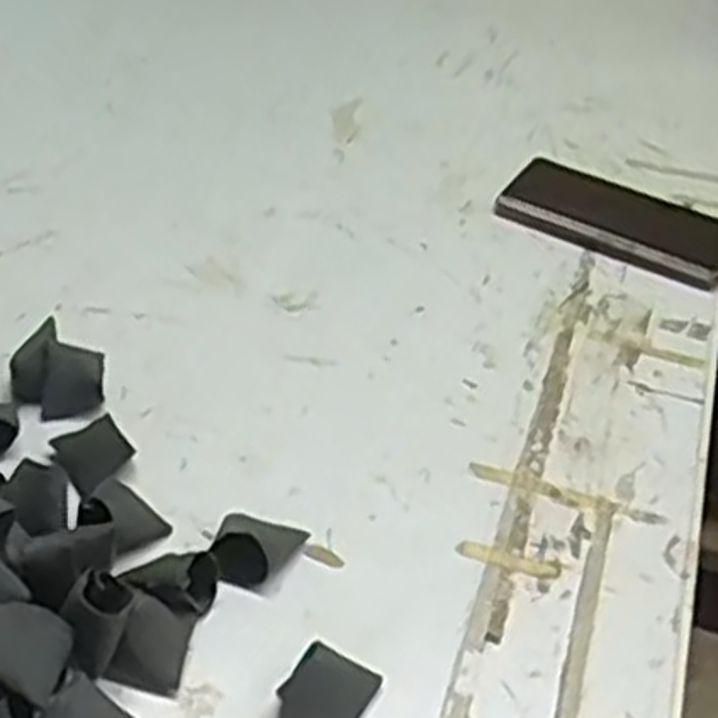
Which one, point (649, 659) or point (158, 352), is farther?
point (158, 352)

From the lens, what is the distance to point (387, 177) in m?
0.831

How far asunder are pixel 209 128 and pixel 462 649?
0.495 metres

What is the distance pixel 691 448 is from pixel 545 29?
516mm

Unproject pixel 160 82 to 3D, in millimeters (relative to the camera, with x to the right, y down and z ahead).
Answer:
(-169, -235, 920)

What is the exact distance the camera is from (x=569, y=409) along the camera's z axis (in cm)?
65.5

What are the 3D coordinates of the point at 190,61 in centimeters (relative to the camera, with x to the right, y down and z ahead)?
(-14.8, -26.2, 95.5)

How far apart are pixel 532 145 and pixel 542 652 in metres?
0.448

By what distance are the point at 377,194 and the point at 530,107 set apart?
0.608 feet

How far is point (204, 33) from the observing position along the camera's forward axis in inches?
39.98

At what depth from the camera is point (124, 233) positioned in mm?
758

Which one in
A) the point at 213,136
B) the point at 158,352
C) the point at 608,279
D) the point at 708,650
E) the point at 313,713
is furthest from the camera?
the point at 708,650

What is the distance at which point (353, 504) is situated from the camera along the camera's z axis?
23.32 inches

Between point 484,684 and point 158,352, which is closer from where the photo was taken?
point 484,684

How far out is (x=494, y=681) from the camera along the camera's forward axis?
0.521m

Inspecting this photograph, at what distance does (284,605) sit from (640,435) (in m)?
0.230

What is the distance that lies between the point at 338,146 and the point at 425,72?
0.161 meters

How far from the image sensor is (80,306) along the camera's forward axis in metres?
0.704

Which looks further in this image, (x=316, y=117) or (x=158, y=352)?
(x=316, y=117)

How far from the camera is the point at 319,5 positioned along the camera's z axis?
1.056m

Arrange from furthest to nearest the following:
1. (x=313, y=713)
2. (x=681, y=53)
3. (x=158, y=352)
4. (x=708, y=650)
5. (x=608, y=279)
1. (x=708, y=650)
2. (x=681, y=53)
3. (x=608, y=279)
4. (x=158, y=352)
5. (x=313, y=713)

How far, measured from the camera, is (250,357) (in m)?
0.678

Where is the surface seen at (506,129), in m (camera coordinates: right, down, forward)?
(0.119, -0.184, 0.885)
